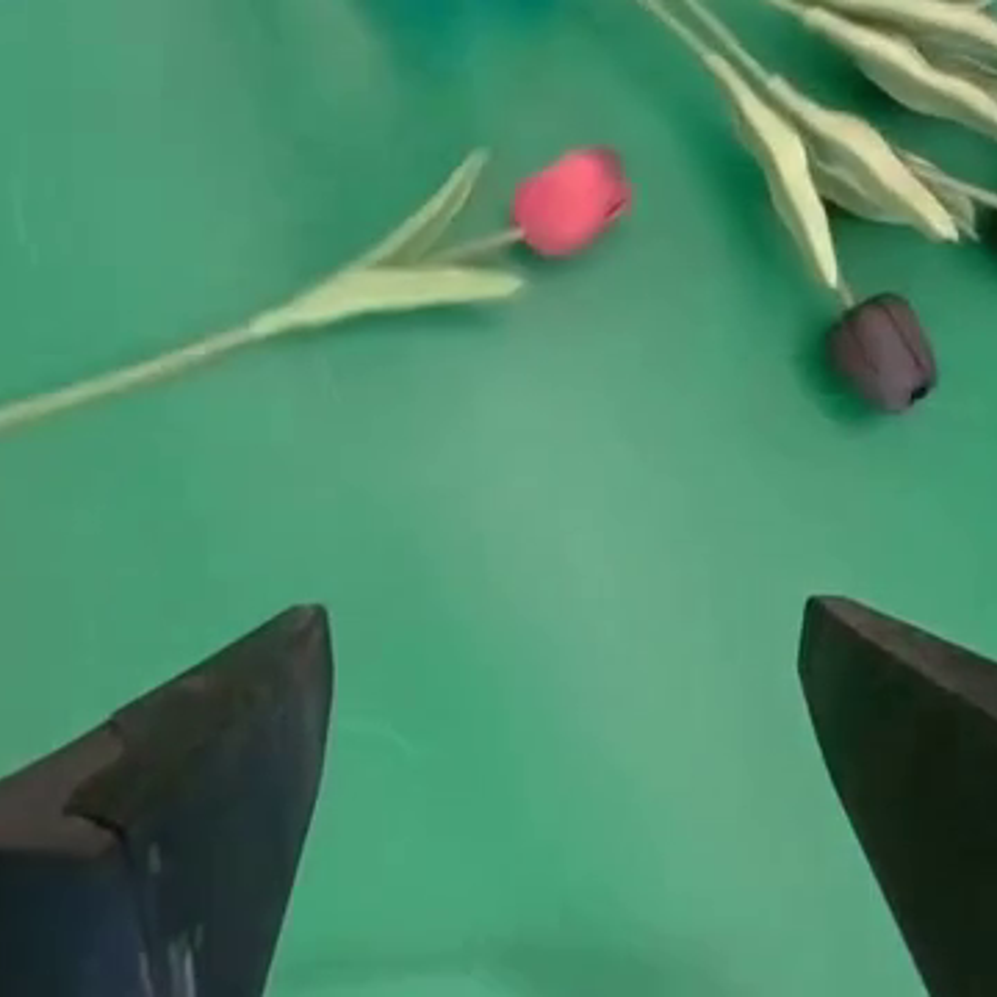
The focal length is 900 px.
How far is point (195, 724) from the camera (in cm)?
7.4
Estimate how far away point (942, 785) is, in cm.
7.8
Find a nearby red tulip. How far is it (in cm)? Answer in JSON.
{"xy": [571, 203], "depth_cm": 34.2}
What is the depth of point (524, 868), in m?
0.34
